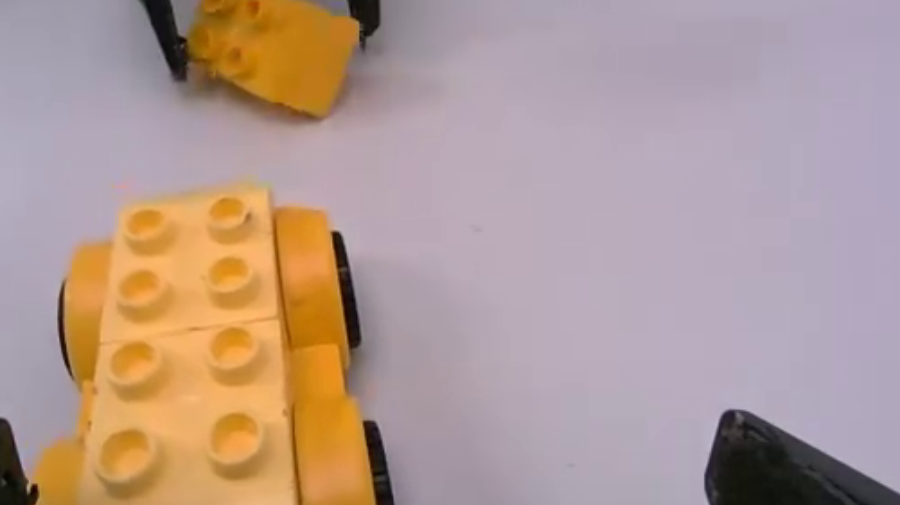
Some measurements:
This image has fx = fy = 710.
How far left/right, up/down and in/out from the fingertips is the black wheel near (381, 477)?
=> right by 0.003 m, down by 0.019 m, forward by 0.014 m
